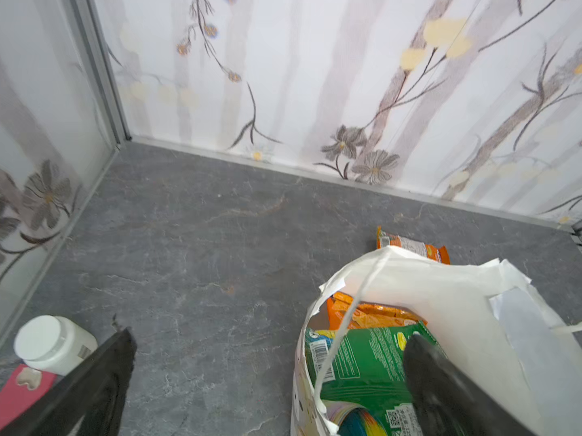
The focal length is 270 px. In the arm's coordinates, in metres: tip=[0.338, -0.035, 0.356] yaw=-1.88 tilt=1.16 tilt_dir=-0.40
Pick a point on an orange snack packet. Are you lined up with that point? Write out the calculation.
Orange snack packet: at (374, 315)
Where the gripper would land if lowered vertically: (214, 406)
Gap right in the picture ≈ 0.179 m
Gap up in the picture ≈ 0.077 m
Picture right, in the arm's axes = (cos(yaw), sin(yaw)) = (cos(-1.88), sin(-1.88)) = (-0.304, -0.953)
Picture up, in the arm's axes = (-sin(yaw), cos(yaw)) = (0.953, -0.304)
Move = gap right × picture right + gap up × picture up = 0.179 × (-0.304, -0.953) + 0.077 × (0.953, -0.304) = (0.019, -0.194) m
New position = tip + move = (0.338, -0.035) + (0.019, -0.194) = (0.357, -0.229) m
Distance to move = √(0.019² + (-0.194)²) = 0.195 m
Lined up (within 0.02 m)? 0.195 ≥ 0.02, so no
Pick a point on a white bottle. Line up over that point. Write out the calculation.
White bottle: at (53, 344)
Where the gripper would land if lowered vertically: (214, 406)
Gap right in the picture ≈ -0.175 m
Gap up in the picture ≈ 0.044 m
Picture right, in the arm's axes = (cos(yaw), sin(yaw)) = (cos(-1.88), sin(-1.88)) = (-0.304, -0.953)
Picture up, in the arm's axes = (-sin(yaw), cos(yaw)) = (0.953, -0.304)
Move = gap right × picture right + gap up × picture up = -0.175 × (-0.304, -0.953) + 0.044 × (0.953, -0.304) = (0.095, 0.153) m
New position = tip + move = (0.338, -0.035) + (0.095, 0.153) = (0.433, 0.118) m
Distance to move = √(0.095² + 0.153²) = 0.180 m
Lined up before the move (within 0.02 m)? 0.180 ≥ 0.02, so no
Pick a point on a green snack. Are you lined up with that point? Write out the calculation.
Green snack: at (365, 378)
Where the gripper would land if lowered vertically: (214, 406)
Gap right in the picture ≈ 0.135 m
Gap up in the picture ≈ 0.013 m
Picture right, in the arm's axes = (cos(yaw), sin(yaw)) = (cos(-1.88), sin(-1.88)) = (-0.304, -0.953)
Picture up, in the arm's axes = (-sin(yaw), cos(yaw)) = (0.953, -0.304)
Move = gap right × picture right + gap up × picture up = 0.135 × (-0.304, -0.953) + 0.013 × (0.953, -0.304) = (-0.029, -0.133) m
New position = tip + move = (0.338, -0.035) + (-0.029, -0.133) = (0.309, -0.168) m
Distance to move = √((-0.029)² + (-0.133)²) = 0.136 m
Lined up (within 0.02 m)? 0.136 ≥ 0.02, so no
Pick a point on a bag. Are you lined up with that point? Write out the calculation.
Bag: at (503, 337)
Where the gripper would land if lowered vertically: (214, 406)
Gap right in the picture ≈ 0.247 m
Gap up in the picture ≈ 0.037 m
Picture right, in the arm's axes = (cos(yaw), sin(yaw)) = (cos(-1.88), sin(-1.88)) = (-0.304, -0.953)
Picture up, in the arm's axes = (-sin(yaw), cos(yaw)) = (0.953, -0.304)
Move = gap right × picture right + gap up × picture up = 0.247 × (-0.304, -0.953) + 0.037 × (0.953, -0.304) = (-0.040, -0.247) m
New position = tip + move = (0.338, -0.035) + (-0.040, -0.247) = (0.298, -0.282) m
Distance to move = √((-0.040)² + (-0.247)²) = 0.250 m
Lined up (within 0.02 m)? 0.250 ≥ 0.02, so no
